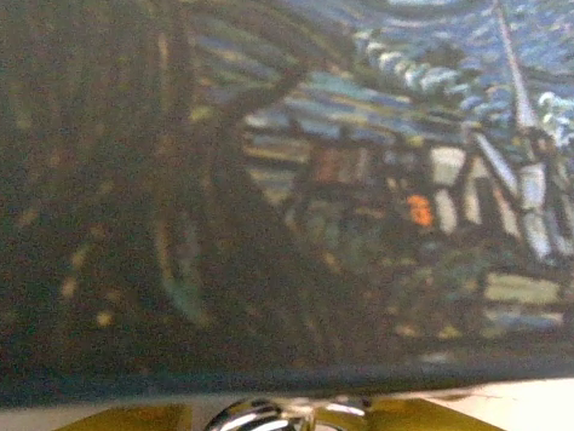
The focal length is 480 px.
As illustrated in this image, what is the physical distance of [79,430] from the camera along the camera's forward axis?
70 mm

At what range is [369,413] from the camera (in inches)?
3.04

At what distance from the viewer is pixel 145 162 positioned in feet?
0.158

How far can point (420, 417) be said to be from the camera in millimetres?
75

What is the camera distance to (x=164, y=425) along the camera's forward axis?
0.233 ft

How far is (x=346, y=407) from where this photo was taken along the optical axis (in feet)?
0.240

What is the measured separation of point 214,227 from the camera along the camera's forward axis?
47mm
